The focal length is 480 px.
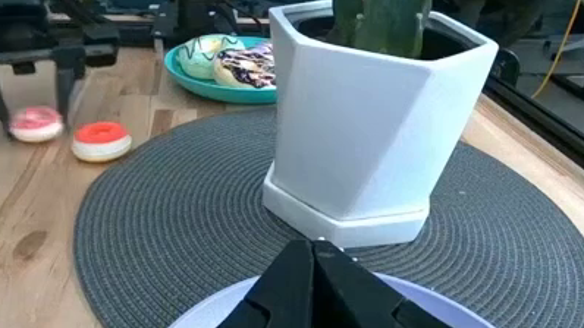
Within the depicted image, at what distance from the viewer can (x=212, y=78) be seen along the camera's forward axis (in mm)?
554

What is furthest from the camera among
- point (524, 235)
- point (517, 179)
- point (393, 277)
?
point (517, 179)

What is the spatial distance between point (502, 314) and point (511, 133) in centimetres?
28.4

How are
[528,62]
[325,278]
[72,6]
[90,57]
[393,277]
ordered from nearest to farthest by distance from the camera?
[325,278] → [393,277] → [90,57] → [72,6] → [528,62]

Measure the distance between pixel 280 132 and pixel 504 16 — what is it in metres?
2.78

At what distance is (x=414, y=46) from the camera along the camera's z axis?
0.29 m

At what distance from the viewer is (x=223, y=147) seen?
0.45 meters

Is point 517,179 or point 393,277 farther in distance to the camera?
point 517,179

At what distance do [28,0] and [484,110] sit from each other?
1.618 feet

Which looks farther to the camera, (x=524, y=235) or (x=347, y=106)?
(x=524, y=235)

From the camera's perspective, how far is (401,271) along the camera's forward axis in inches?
12.42

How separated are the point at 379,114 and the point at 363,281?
0.678 ft

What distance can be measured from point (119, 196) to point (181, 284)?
0.11m

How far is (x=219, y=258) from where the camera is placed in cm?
31.3

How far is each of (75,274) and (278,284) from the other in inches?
9.98

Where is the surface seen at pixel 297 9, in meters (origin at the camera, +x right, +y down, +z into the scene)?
(0.003, -0.105, 0.328)

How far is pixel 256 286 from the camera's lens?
0.260 feet

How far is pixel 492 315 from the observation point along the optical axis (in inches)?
11.36

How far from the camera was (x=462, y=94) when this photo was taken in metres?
0.28

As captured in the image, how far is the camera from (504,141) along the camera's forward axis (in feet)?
1.66

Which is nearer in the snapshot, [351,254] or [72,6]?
[351,254]

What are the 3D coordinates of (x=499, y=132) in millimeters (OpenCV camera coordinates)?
(221, -33, 524)

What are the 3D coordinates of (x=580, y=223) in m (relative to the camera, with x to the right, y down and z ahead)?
(0.225, 0.047, 0.383)
